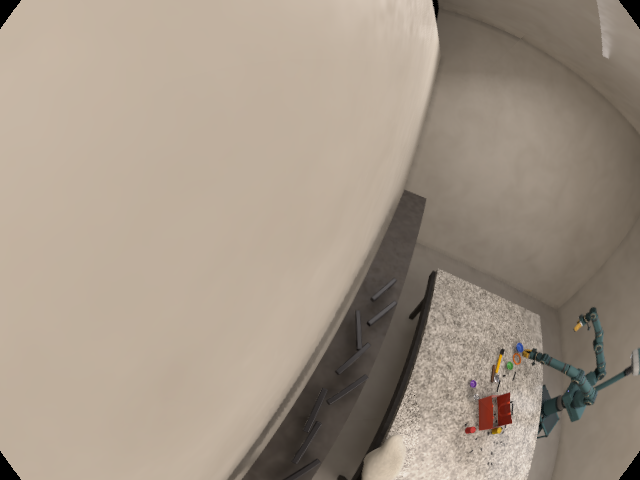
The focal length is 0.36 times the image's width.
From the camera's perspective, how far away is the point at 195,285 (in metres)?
0.112

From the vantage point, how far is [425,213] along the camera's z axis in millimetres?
2781

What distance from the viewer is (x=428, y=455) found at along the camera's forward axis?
2.612 ft

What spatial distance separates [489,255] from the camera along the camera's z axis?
2.597m

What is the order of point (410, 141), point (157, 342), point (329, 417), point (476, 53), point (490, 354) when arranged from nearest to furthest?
point (157, 342) < point (329, 417) < point (410, 141) < point (490, 354) < point (476, 53)

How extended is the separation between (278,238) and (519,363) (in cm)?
209.6

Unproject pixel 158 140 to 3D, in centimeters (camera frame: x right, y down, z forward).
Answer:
(-5.7, -3.5, 6.3)

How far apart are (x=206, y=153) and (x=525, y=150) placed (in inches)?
112.90

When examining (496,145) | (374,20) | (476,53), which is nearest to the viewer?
(374,20)

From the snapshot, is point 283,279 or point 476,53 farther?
point 476,53

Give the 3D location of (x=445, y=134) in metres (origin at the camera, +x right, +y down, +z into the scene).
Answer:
(1.355, -1.139, 2.060)

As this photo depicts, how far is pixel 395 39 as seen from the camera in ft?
0.775

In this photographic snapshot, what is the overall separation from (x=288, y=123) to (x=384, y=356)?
89.56 inches

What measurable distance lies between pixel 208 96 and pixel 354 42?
6.21 inches

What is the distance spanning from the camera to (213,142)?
3.44 inches

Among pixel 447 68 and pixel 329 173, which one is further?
pixel 447 68

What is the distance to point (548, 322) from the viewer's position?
7.030 feet

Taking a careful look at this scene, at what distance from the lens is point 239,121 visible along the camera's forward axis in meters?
0.095

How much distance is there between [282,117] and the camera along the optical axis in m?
0.122

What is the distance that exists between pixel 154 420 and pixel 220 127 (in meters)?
0.193

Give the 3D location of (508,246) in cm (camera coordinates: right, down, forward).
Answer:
(251.1, 8.7, 236.0)

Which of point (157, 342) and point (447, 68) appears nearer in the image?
point (157, 342)

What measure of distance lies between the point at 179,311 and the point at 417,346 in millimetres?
1610
